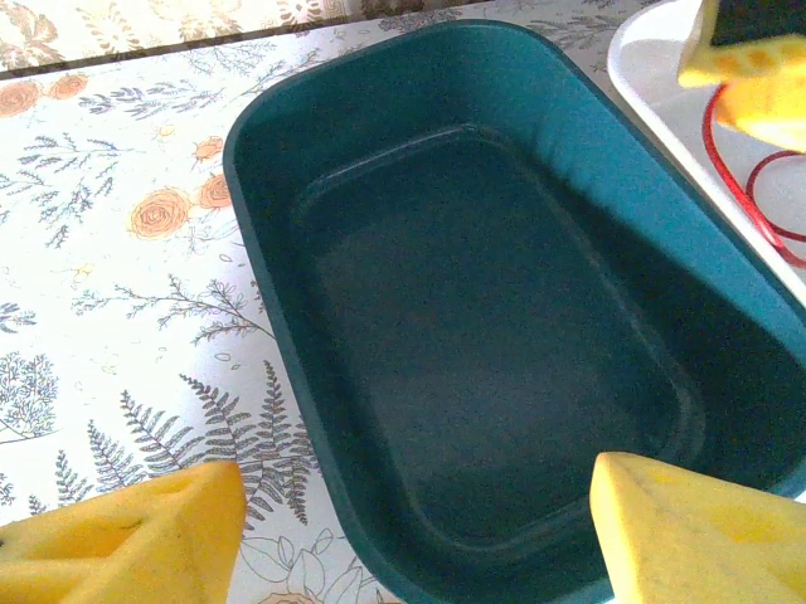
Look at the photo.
> On which side, left or right, of the fingers is the dark teal plastic bin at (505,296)?
right
> What's the remaining forward stroke to the dark teal plastic bin?
~0.149 m
> Tell me the horizontal and vertical moves to align the end effector with the white plastic tray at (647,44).
right: 0.120 m, up: 0.082 m
